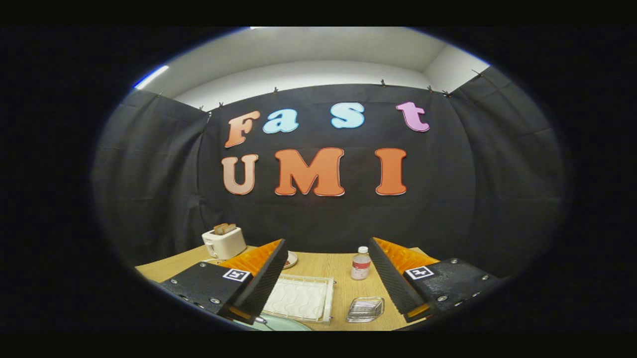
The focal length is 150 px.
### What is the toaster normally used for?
It is normally used for browning slices of bread.

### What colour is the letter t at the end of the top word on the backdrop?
The letter t is pinkish purple.

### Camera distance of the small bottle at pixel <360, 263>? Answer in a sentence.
Judging by eye, the small bottle at pixel <360, 263> is 42.3 cm from the camera.

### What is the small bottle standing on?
The small bottle is standing on the wooden table.

